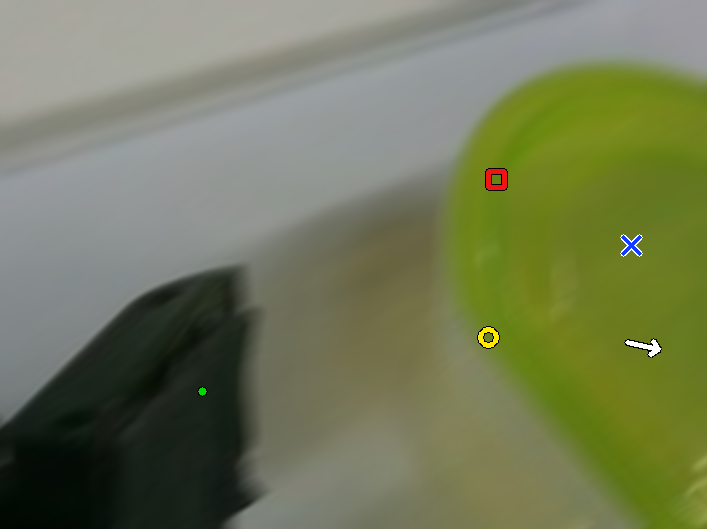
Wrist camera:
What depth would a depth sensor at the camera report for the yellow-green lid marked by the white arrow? 13.2 centimetres
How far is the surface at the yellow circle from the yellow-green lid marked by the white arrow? 3.5 centimetres
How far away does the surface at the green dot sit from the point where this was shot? 8.6 centimetres
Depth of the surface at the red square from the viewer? 13.4 centimetres
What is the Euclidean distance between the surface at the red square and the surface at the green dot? 6.7 centimetres
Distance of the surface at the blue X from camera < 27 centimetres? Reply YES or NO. YES
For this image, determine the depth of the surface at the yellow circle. 11.5 centimetres
